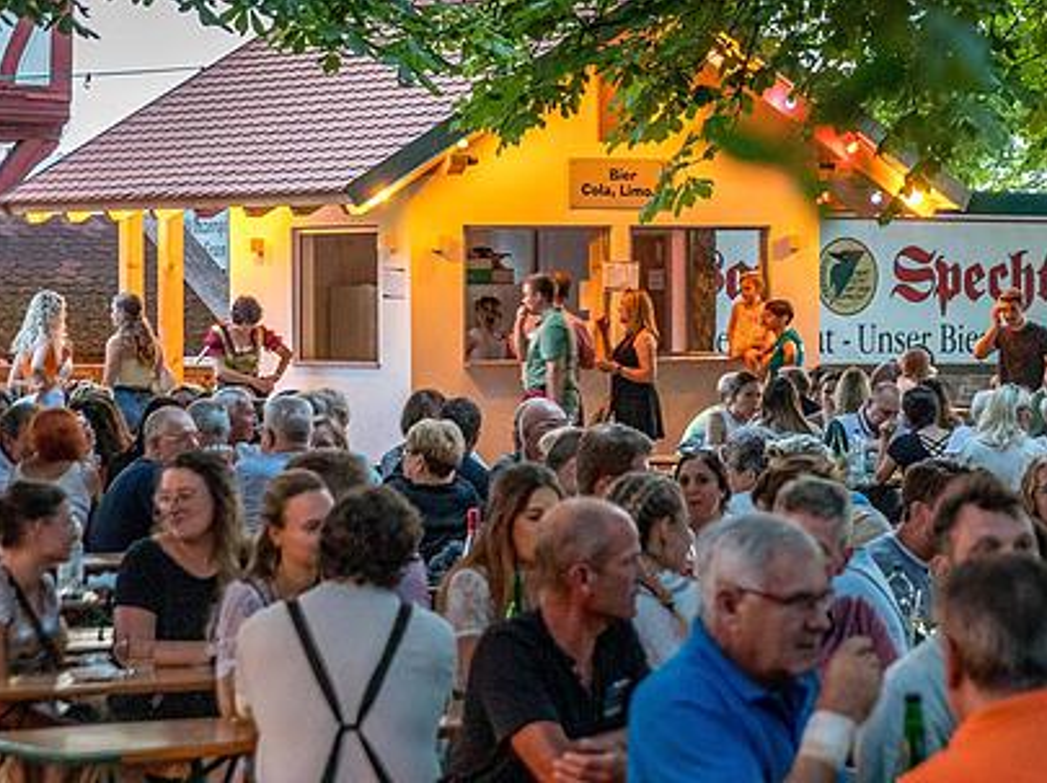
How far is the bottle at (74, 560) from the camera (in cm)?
1224.2
